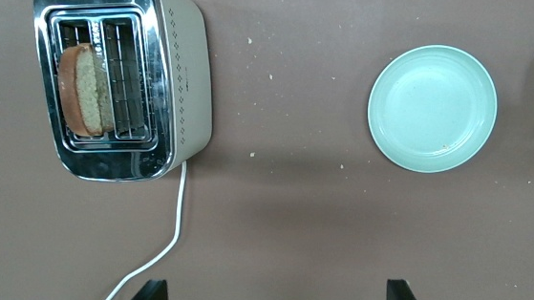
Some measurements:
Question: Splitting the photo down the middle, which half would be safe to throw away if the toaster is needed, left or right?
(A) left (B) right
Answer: B

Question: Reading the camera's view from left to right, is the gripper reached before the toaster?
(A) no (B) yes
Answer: A

